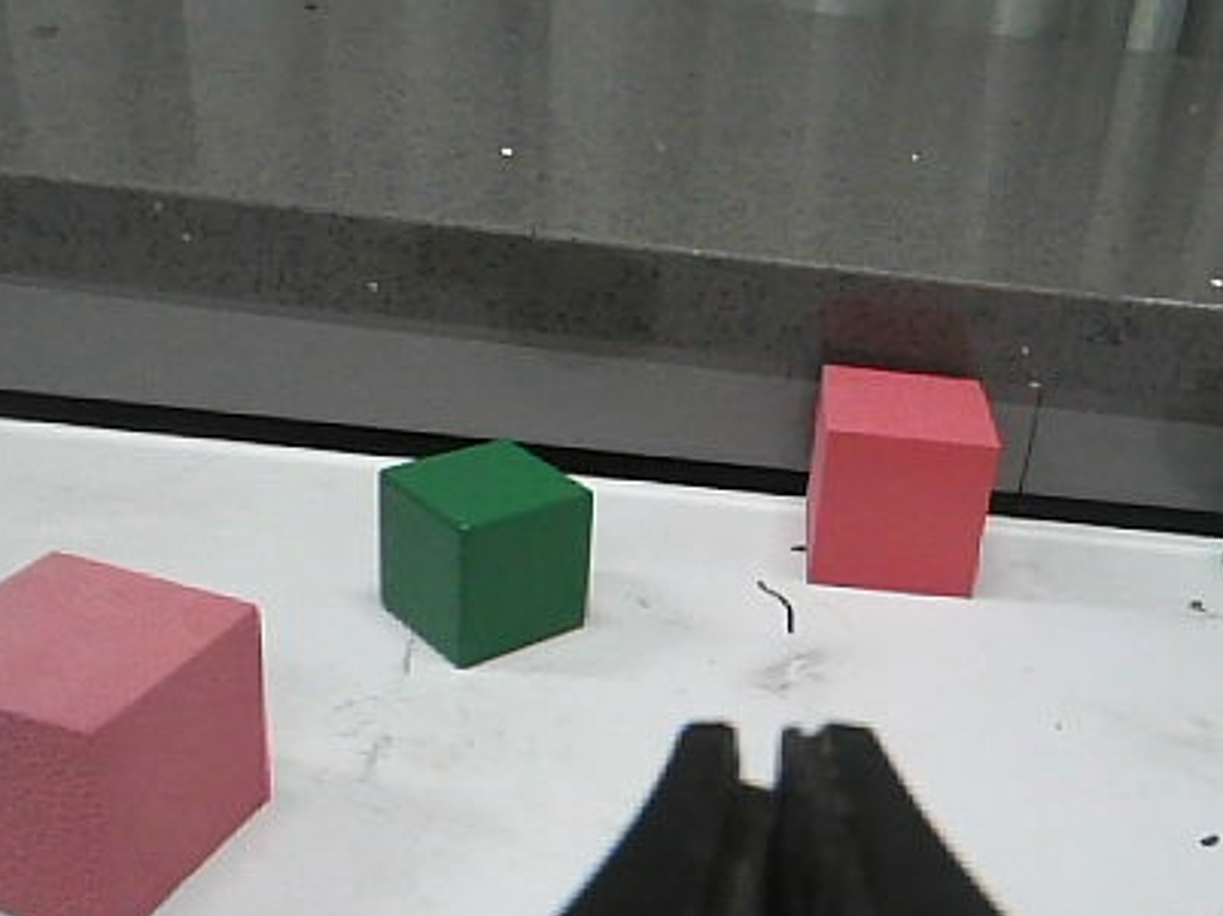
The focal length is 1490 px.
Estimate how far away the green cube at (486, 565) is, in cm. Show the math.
Actual size ≈ 6.9 cm
Edges: (486, 445), (486, 658)
Size in the image = 658 - 445 = 213 px
Distance from the camera = focal length * actual size / size in the image = 1490 * 6.9 / 213 = 48.3 cm
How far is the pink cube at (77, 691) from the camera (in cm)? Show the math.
Actual size ≈ 8.2 cm
Edges: (17, 913), (111, 566)
Size in the image = sqrt((111 - 17)^2 + (913 - 566)^2) = 360 px
Distance from the camera = focal length * actual size / size in the image = 1490 * 8.2 / 360 = 33.9 cm
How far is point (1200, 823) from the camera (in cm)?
42.9
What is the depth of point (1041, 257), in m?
0.595
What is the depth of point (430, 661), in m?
0.456
